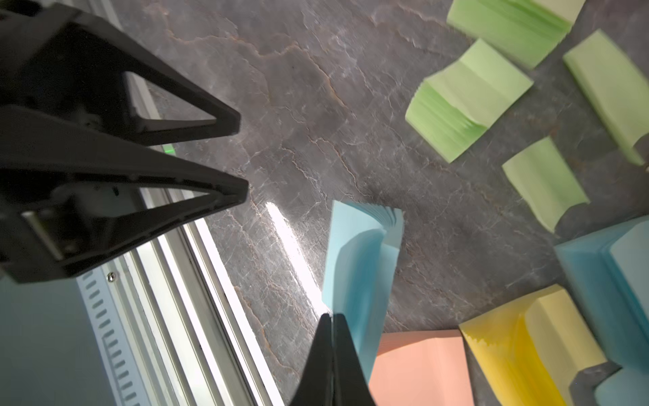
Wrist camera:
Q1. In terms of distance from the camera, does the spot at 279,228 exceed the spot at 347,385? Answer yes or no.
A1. yes

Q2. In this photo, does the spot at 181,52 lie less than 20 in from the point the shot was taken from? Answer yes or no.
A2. yes

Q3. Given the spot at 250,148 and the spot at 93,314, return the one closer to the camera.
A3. It's the spot at 250,148.

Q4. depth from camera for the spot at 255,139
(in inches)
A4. About 8.7 in.

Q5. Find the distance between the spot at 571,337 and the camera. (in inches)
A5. About 6.3 in from the camera.

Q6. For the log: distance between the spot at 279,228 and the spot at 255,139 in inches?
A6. About 3.3 in.

